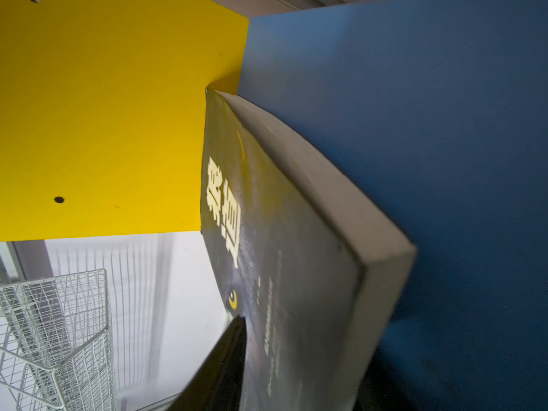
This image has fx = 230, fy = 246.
Query: depth from camera for the point at (184, 191)
A) 0.455 m
B) 0.237 m
Result: B)
Query: The point at (394, 391) or the point at (52, 142): which one is nearer the camera?
A) the point at (52, 142)
B) the point at (394, 391)
Result: B)
Query: Distance of the point at (87, 208) from the lens?
A) 0.113 m
B) 0.728 m
C) 0.391 m
D) 0.210 m
Result: D)
Query: Say which is nearer to the lens: the point at (107, 60) or the point at (131, 193).
A) the point at (107, 60)
B) the point at (131, 193)
Result: A)
